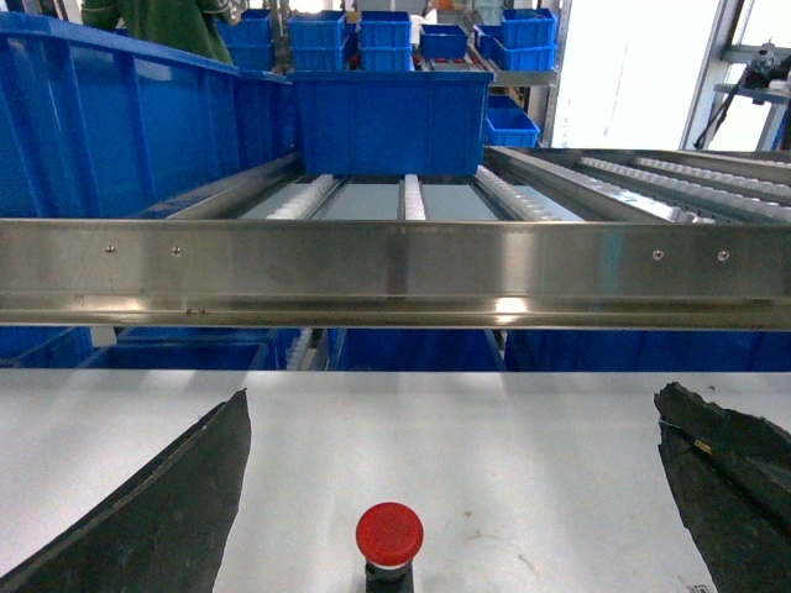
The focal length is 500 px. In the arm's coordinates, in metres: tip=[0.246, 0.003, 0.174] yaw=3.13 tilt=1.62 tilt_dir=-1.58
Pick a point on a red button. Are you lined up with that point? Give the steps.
Red button: at (388, 528)
Going straight down, the gripper lands: below the image
Gap right in the image ~ -0.016 m
Gap up in the image ~ 0.114 m
Image right, in the arm's axes = (cos(yaw), sin(yaw)) = (cos(3.13), sin(3.13)) = (-1.000, 0.012)
Image up, in the arm's axes = (-sin(yaw), cos(yaw)) = (-0.012, -1.000)
Move = gap right * image right + gap up * image up = -0.016 * (-1.000, 0.012) + 0.114 * (-0.012, -1.000) = (0.015, -0.114) m
New position = tip + move = (0.246, 0.003) + (0.015, -0.114) = (0.261, -0.111) m
Length of the move = sqrt(0.015**2 + (-0.114)**2) = 0.115 m
Lined up (within 0.02 m)? 0.115 >= 0.02, so no
